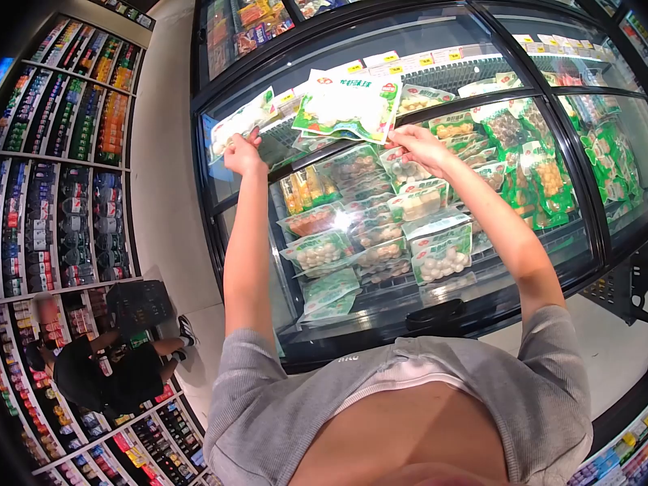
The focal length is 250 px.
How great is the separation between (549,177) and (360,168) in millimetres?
653

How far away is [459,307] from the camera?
16.15 inches

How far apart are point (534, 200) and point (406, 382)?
74.5cm

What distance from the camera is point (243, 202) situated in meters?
0.414

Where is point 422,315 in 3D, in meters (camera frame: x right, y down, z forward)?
(0.187, 0.137, 0.433)

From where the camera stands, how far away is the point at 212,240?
0.599 metres

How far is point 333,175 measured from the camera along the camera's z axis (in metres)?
0.793

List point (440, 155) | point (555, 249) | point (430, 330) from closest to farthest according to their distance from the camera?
point (440, 155)
point (430, 330)
point (555, 249)

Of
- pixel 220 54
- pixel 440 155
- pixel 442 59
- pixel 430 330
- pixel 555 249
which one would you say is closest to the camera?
pixel 440 155

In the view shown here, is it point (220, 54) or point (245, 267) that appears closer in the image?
point (245, 267)

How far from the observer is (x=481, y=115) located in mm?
580

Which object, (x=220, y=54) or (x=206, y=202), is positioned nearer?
(x=206, y=202)

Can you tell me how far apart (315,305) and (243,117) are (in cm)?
57.1

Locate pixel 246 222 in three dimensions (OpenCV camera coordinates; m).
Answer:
(-0.129, -0.034, 0.401)

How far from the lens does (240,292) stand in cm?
34.6

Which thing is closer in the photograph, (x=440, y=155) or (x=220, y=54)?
(x=440, y=155)

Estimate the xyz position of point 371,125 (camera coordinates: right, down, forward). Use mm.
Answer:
(84, -215, 411)

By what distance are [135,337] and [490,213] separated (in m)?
2.261

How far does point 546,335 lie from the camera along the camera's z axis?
16.4cm

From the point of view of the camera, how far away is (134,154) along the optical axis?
5.760 ft

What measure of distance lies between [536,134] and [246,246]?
0.919 m

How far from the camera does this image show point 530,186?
0.582 meters

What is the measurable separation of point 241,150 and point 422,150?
32.5 cm
